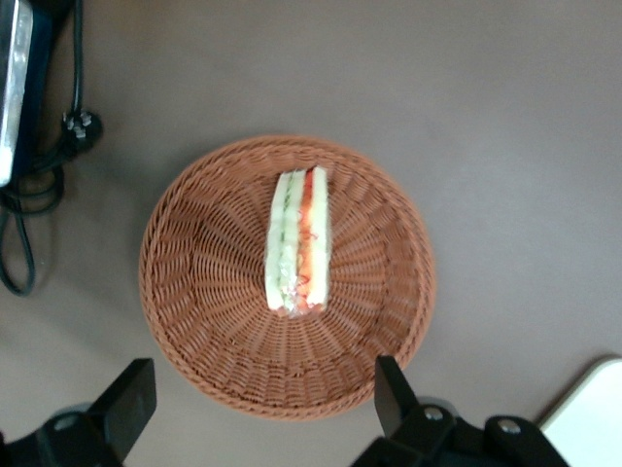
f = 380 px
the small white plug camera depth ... Not in this picture.
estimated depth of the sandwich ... 32 centimetres.
